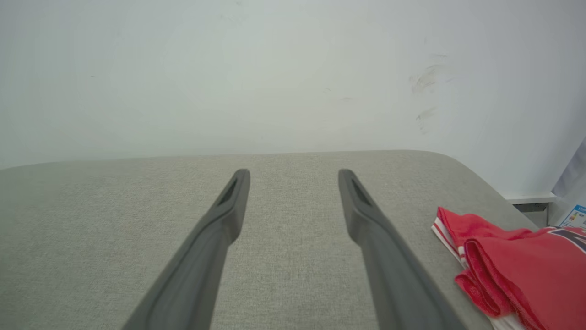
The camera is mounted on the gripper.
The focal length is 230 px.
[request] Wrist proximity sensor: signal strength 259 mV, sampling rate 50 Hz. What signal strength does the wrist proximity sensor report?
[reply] 259 mV
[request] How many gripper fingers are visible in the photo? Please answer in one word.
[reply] Two
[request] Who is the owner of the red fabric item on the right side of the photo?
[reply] The photo cannot show that.
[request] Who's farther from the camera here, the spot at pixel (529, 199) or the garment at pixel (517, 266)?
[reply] The spot at pixel (529, 199)
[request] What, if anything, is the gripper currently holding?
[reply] Nothing.
